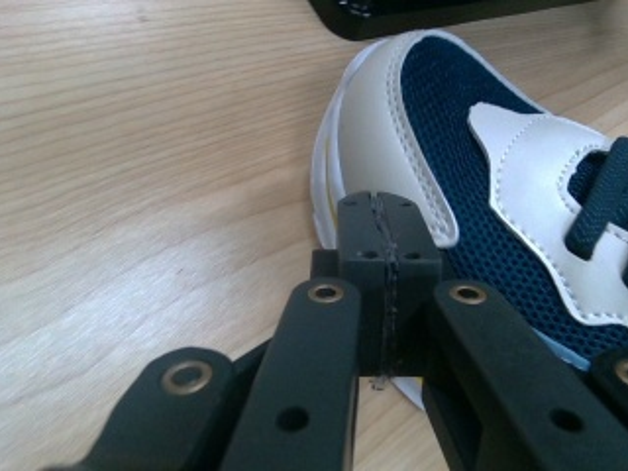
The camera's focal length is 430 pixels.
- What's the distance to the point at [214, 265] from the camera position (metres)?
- 0.123 metres, roughly.
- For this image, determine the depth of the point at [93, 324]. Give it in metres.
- It's 0.108 metres away.
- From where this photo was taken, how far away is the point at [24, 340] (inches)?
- The point at [24, 340] sits about 4.0 inches away.
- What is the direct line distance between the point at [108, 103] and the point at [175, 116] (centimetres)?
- Somewhere around 1.9 centimetres.
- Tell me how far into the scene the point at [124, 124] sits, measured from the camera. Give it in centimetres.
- The point at [124, 124] sits about 13.1 centimetres away.
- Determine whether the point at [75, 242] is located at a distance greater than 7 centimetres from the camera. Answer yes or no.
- yes
